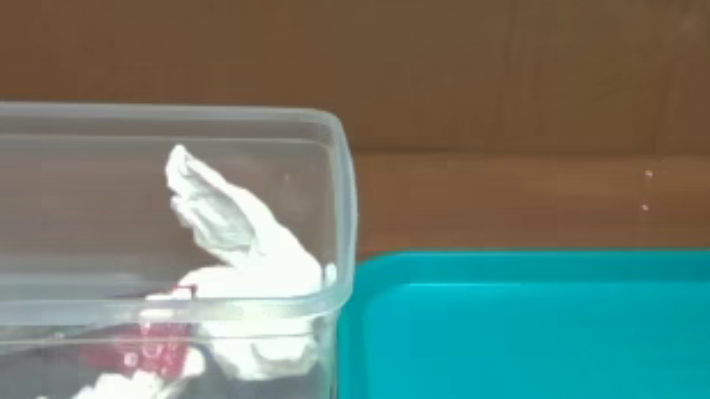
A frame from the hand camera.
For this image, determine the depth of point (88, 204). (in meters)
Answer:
0.419 meters
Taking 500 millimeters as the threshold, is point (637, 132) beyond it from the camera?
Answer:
yep
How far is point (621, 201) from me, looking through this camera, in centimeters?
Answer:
56.0 centimeters
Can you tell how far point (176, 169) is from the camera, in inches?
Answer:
15.7 inches
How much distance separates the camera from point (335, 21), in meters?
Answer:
0.586 meters
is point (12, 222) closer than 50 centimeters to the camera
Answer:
yep
